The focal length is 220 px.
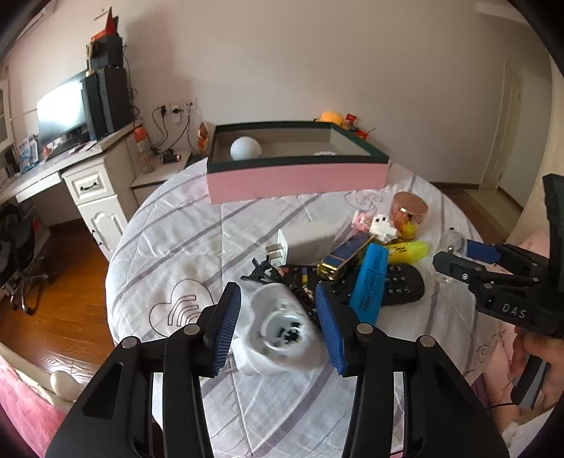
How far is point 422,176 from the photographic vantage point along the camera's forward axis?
5.775 feet

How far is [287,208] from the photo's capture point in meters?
0.278

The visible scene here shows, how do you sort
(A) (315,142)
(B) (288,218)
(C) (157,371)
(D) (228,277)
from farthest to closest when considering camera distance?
(A) (315,142), (B) (288,218), (D) (228,277), (C) (157,371)

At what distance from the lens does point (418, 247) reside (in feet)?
0.675

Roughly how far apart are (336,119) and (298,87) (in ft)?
1.030

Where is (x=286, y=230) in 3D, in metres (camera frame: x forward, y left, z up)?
(0.192, -0.009, 0.001)

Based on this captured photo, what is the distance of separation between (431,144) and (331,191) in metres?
1.981

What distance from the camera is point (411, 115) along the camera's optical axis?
4.361 feet

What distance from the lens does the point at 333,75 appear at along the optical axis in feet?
3.584

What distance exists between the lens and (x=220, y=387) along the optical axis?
117 mm

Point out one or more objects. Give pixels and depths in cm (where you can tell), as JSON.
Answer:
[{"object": "blue highlighter", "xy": [370, 282], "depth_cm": 15.9}, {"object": "white charger", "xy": [307, 243], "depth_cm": 18.8}, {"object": "round white-clothed table", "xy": [169, 247], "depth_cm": 21.8}, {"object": "yellow highlighter", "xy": [409, 250], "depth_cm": 20.3}, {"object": "monitor", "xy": [62, 109]}, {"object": "white ball", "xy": [246, 148], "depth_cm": 28.9}]

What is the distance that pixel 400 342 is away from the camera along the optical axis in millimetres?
65

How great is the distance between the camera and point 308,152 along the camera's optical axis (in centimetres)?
43.3

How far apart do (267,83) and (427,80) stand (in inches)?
53.32

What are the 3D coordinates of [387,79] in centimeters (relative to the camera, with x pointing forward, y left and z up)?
(112.8, -79.8, 110.1)

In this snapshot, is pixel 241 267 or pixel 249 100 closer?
pixel 241 267

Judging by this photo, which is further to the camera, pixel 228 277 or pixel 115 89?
pixel 115 89

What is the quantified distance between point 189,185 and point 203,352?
11.96 inches
